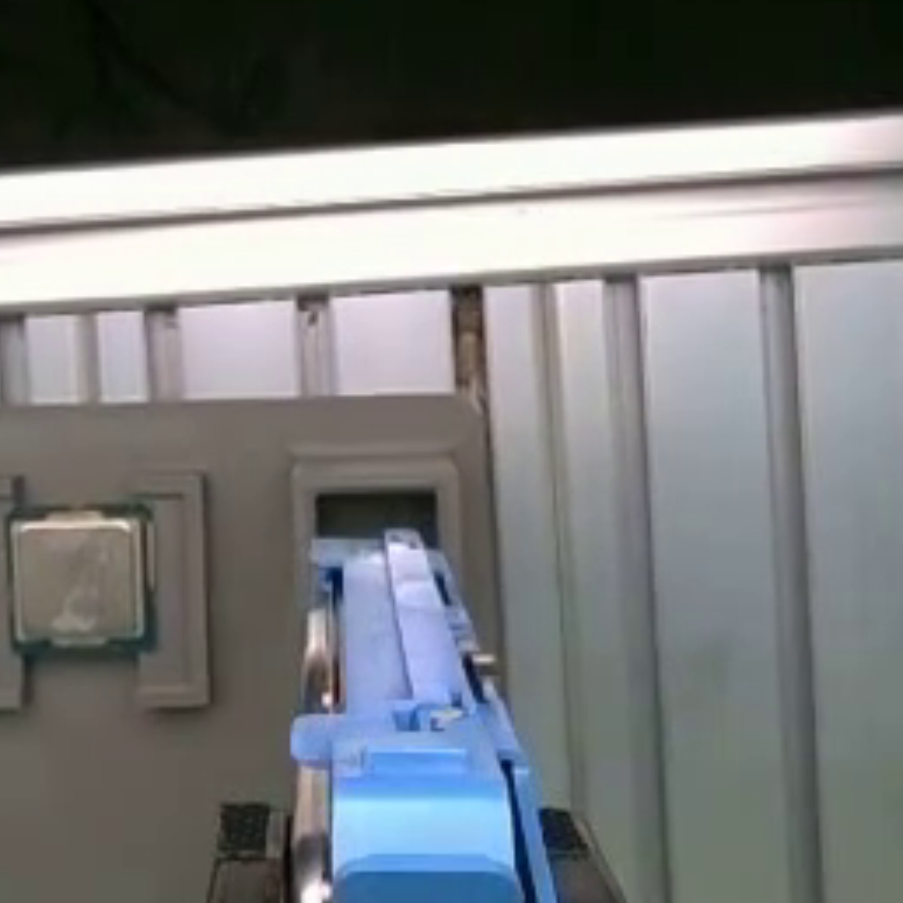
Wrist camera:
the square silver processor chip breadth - 3.4 centimeters.
